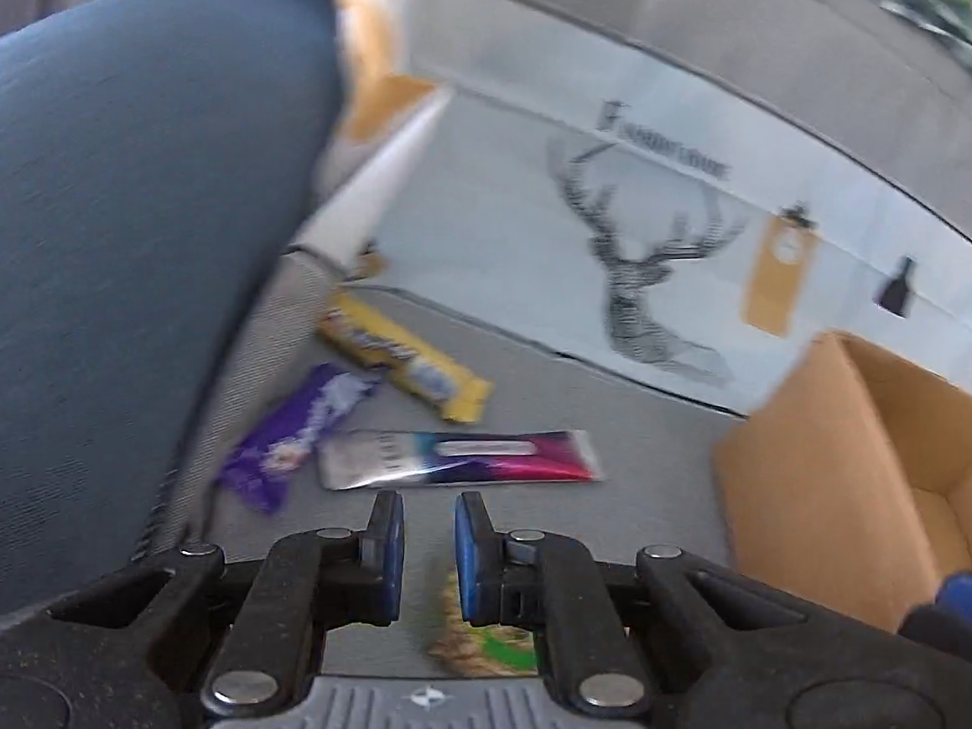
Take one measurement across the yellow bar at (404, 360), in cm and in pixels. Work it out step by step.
Actual size ≈ 3.0 cm
Opposite edges: (390, 381), (420, 337)
Size in pixels = √((420 − 390)² + (381 − 337)²) = 53 px
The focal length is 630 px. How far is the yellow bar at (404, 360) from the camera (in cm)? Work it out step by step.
Depth = focal length × actual size / size in pixels = 630 × 3.0 / 53 = 35.7 cm
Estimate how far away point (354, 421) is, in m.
0.335
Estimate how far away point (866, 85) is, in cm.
45.8
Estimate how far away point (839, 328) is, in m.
0.551
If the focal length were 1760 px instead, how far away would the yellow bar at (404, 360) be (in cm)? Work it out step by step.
Depth = focal length × actual size / size in pixels = 1760 × 3.0 / 53 = 99.6 cm
